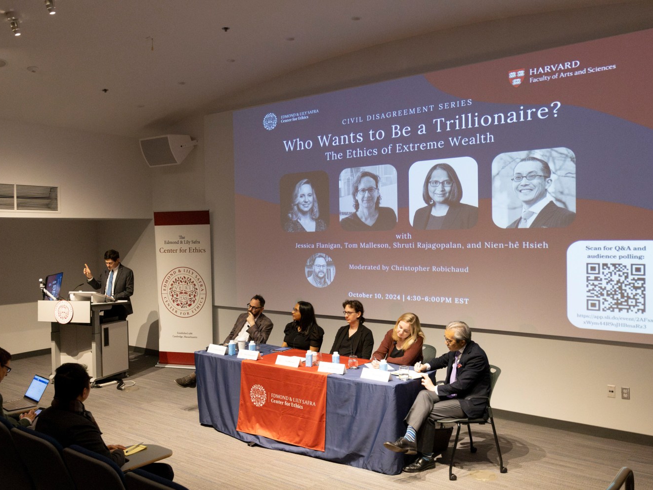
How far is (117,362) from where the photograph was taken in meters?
6.48

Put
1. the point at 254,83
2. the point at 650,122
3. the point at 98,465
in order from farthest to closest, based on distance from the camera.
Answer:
the point at 254,83 → the point at 650,122 → the point at 98,465

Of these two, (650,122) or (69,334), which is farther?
(69,334)

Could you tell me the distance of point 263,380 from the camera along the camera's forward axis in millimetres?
4378

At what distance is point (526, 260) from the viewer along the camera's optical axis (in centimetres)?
481

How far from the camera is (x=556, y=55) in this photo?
4644 mm

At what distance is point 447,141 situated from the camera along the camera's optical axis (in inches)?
205

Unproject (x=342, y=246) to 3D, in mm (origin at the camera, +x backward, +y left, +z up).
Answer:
(-5903, -168, -16)

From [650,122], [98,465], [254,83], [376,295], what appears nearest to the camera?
[98,465]

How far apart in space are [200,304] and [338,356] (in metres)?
3.27

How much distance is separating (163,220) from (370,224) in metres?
3.03

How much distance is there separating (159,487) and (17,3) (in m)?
3.76

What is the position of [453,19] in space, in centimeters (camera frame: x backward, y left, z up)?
(-506, -115, 206)

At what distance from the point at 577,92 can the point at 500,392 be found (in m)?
2.70

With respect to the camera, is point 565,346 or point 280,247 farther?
point 280,247

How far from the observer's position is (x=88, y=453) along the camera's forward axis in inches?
88.8

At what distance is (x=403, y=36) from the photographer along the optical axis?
217 inches

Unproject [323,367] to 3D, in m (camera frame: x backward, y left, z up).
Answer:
(-4.11, 0.02, -0.91)

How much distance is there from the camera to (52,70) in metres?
5.44

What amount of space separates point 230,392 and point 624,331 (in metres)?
3.23

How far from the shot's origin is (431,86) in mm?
5286

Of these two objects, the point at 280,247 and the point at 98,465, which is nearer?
the point at 98,465

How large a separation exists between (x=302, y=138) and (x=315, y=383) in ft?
10.0
